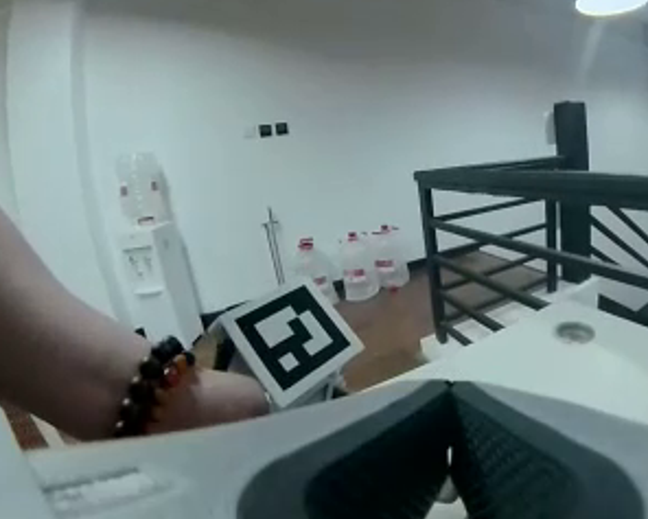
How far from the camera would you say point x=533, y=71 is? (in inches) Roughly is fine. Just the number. 102
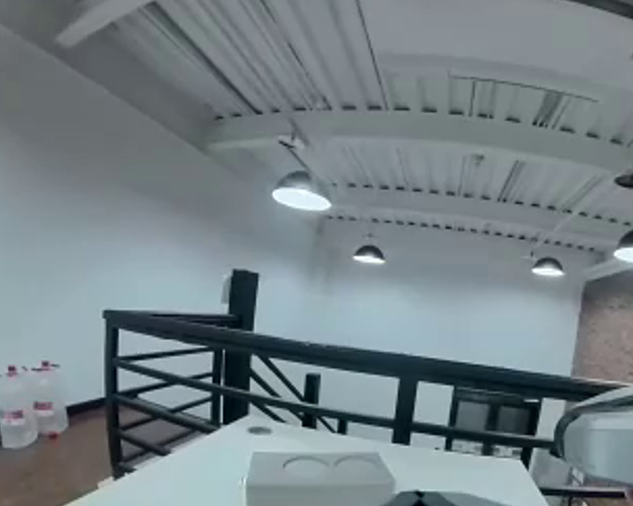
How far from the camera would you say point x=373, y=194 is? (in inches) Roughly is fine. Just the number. 190
